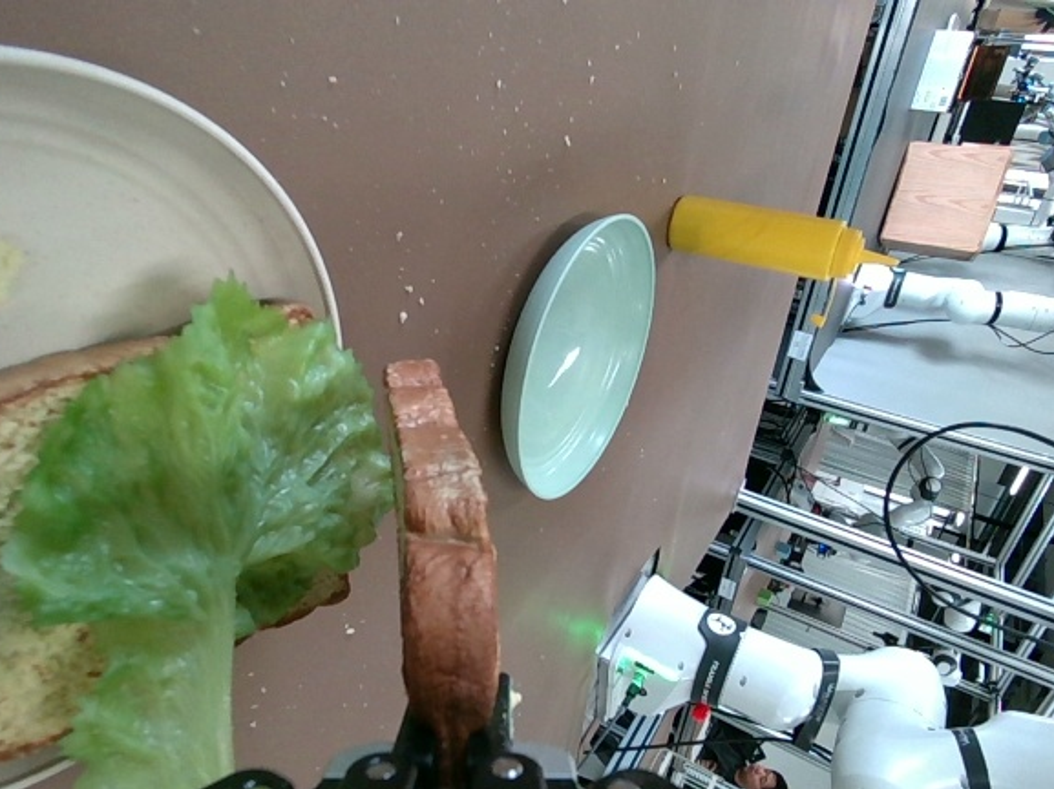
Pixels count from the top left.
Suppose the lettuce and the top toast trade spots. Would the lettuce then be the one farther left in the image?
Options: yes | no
no
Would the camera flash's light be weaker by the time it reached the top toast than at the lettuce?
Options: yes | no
no
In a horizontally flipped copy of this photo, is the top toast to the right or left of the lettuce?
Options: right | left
left
